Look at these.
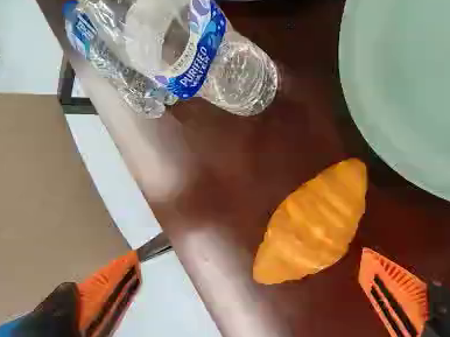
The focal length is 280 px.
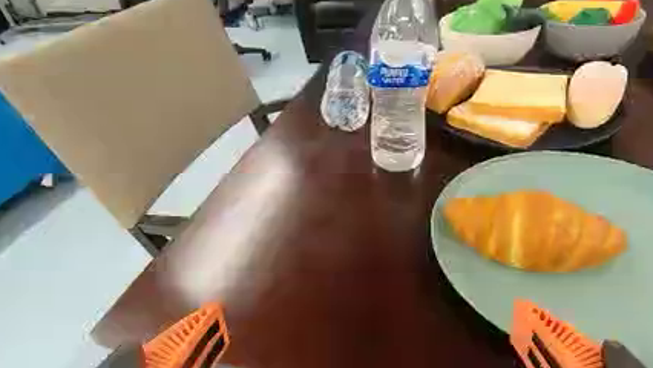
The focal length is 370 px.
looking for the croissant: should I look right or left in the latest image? right
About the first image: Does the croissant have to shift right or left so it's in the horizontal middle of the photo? left
